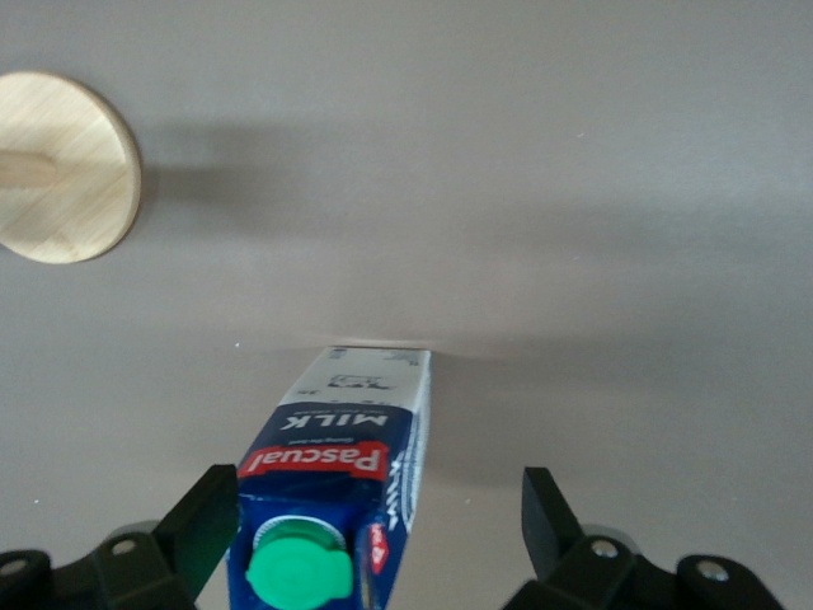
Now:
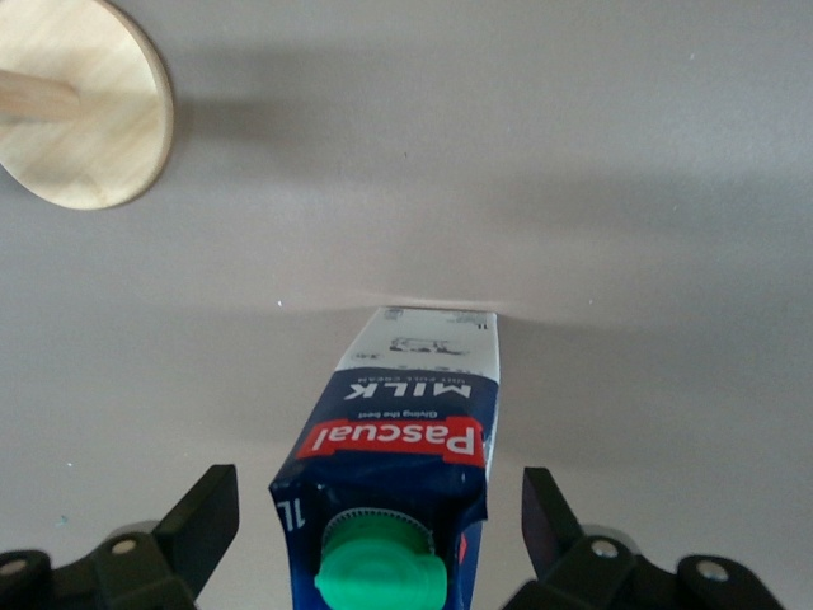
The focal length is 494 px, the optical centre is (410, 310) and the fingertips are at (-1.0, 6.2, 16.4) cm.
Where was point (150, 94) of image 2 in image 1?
[120, 163]
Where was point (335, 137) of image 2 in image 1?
[285, 200]
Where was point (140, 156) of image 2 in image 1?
[110, 217]
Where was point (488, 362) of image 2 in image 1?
[409, 395]
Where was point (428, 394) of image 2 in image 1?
[349, 423]
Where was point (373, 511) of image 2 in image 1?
[295, 519]
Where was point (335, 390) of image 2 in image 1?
[275, 422]
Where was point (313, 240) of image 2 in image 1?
[266, 289]
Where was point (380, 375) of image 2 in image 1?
[314, 408]
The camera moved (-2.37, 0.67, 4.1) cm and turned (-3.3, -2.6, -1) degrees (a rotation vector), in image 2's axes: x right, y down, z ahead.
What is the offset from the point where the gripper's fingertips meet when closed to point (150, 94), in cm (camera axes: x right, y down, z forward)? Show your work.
Same point in image 1: (120, 163)
Lens distortion: small
Without the rotation = (120, 163) rotated by (3.3, 2.6, 1) degrees = (147, 131)
Disparity in y = 131 - 94 = 37 px
Pixels from centre = 131 - 310 = -179 px
Depth = (focal length × move down - pixels from centre × move ahead) / disparity = (494 × 0.67 - (-179) × 4.1) / 37 = (330.98 - (-733.9)) / 37 = 1064.88 / 37 = 28.8 cm
Right of the camera ≈ -15.3 cm
Down from the camera ≈ -12.7 cm
Offset = (right, down, depth) - fingertips = (-15.3, -12.7, 28.8) - (-1.0, 6.2, 16.4) = (-14.3, -18.9, 12.4) cm
Between the fingers? no
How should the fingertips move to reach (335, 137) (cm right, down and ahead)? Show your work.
Same point in image 1: (285, 200)
Lens distortion: small
Without the rotation = (285, 200) rotated by (3.3, 2.6, 1) degrees = (309, 169)
Disparity in y = 169 - 137 = 32 px
Pixels from centre = 169 - 310 = -141 px
Depth = (focal length × move down - pixels from centre × move ahead) / disparity = (494 × 0.67 - (-141) × 4.1) / 32 = (330.98 - (-578.1)) / 32 = 909.08 / 32 = 28.4 cm
Right of the camera = (x - centre x) × depth / focal length = (335 - 410) × 28.4 / 494 = -4.3 cm
Down from the camera = (y - centre y) × depth / focal length = (137 - 310) × 28.4 / 494 = -9.9 cm
Offset = (right, down, depth) - fingertips = (-4.3, -9.9, 28.4) - (-1.0, 6.2, 16.4) = (-3.3, -16.1, 12.0) cm
Between the fingers? no
